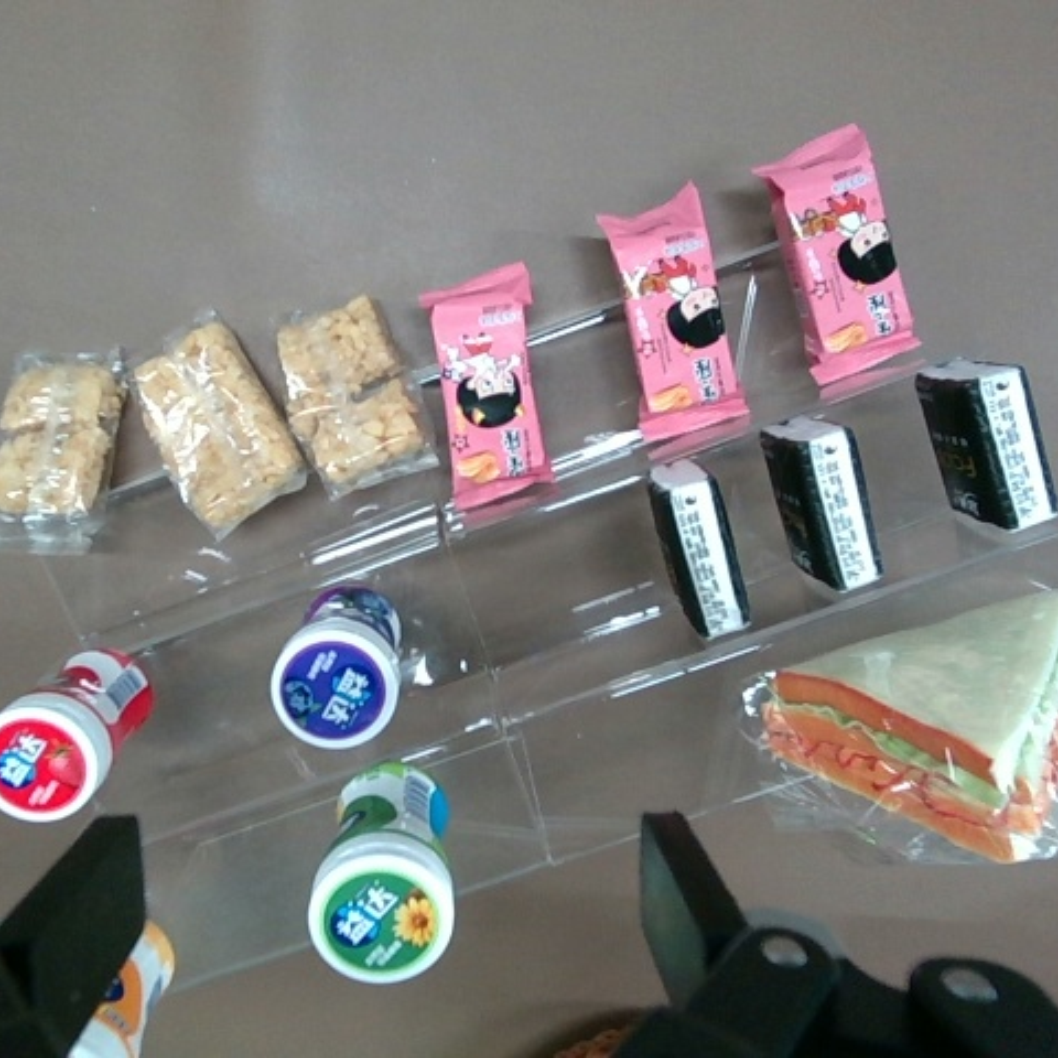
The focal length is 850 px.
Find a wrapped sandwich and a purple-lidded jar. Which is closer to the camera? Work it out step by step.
Wrapped sandwich: pixel (940, 717), depth ~ 30.4 cm
Purple-lidded jar: pixel (338, 671), depth ~ 36.0 cm
Comparison: 30.4 < 36.0
Closer: wrapped sandwich
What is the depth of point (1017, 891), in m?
0.570
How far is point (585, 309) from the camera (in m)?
0.498
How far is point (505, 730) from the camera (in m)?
0.542
